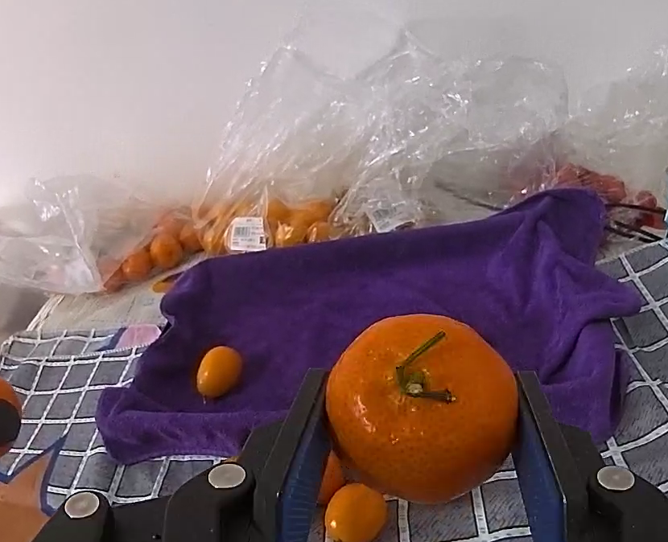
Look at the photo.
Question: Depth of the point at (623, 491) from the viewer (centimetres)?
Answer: 6.4cm

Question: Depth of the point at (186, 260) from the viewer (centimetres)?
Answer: 58.4cm

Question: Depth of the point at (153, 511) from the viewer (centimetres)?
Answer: 7.7cm

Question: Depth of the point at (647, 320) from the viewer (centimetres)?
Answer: 31.1cm

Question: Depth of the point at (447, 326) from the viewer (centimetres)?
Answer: 10.6cm

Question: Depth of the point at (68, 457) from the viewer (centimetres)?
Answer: 34.5cm

